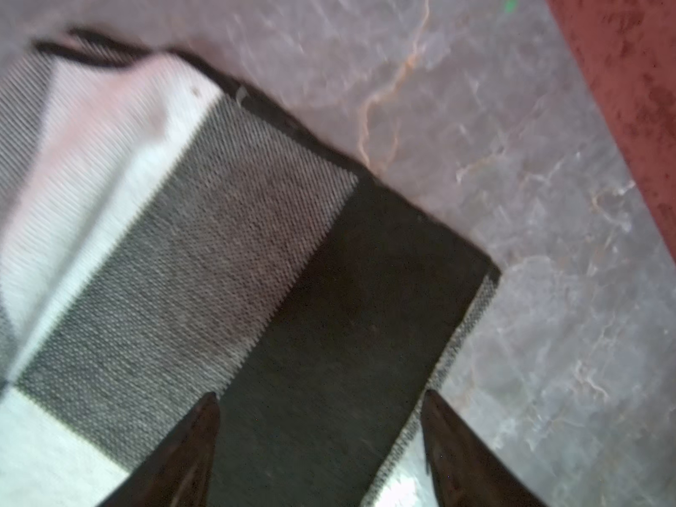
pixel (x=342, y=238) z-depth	15 cm.
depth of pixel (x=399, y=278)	15 cm.
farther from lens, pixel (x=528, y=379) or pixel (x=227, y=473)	Pixel (x=528, y=379).
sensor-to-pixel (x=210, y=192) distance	14 cm.
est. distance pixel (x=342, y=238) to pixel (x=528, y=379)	12 cm.
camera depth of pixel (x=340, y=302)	15 cm.
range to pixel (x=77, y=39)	14 cm.
